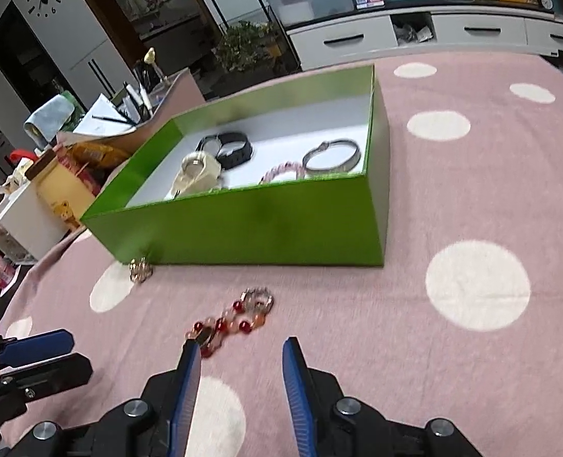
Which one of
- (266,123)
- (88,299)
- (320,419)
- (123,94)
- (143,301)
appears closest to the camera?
(320,419)

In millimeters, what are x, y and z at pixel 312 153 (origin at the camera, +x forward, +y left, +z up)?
(327, -33, 79)

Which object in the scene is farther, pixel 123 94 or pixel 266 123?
pixel 123 94

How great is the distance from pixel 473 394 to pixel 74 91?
3.505 meters

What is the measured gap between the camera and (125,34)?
212.2 cm

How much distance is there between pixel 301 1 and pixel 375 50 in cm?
49.4

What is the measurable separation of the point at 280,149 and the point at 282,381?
26.7 centimetres

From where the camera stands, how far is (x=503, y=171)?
0.737 feet

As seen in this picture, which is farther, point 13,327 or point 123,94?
point 123,94

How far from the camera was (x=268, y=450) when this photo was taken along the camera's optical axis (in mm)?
139

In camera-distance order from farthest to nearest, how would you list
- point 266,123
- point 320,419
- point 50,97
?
point 50,97 > point 266,123 > point 320,419

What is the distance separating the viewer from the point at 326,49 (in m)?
1.624

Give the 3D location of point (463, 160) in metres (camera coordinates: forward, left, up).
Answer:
(0.250, -0.166, 0.066)

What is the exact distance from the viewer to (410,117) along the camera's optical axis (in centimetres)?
33.1

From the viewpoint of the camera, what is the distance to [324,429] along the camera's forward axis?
0.228 ft

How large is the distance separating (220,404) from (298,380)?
105 millimetres

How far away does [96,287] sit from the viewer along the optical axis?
1.000ft

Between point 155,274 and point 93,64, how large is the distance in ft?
9.607

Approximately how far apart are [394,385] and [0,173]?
474.3 cm

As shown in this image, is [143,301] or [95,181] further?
[95,181]

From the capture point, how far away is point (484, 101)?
1.023 ft

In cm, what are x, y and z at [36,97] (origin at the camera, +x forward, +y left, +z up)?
(278.6, 289.8, 176.0)

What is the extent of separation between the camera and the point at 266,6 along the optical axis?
5.662 ft
